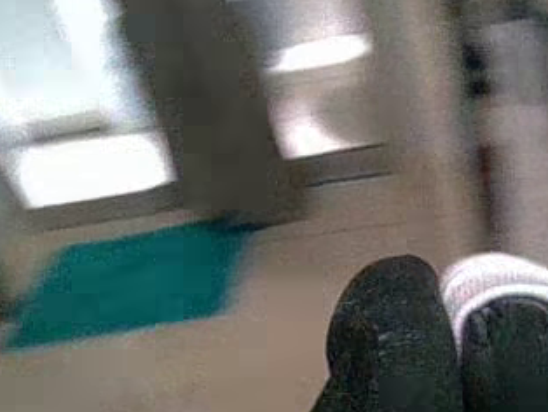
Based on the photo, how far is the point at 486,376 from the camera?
0.227ft

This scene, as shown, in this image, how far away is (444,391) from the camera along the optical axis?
6.6cm

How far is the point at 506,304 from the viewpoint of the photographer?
0.269ft

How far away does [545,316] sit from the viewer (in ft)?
0.251
